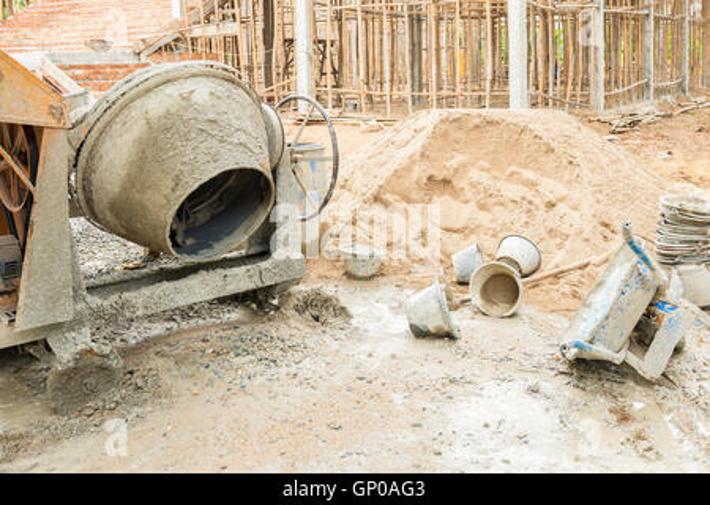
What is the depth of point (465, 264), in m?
5.762
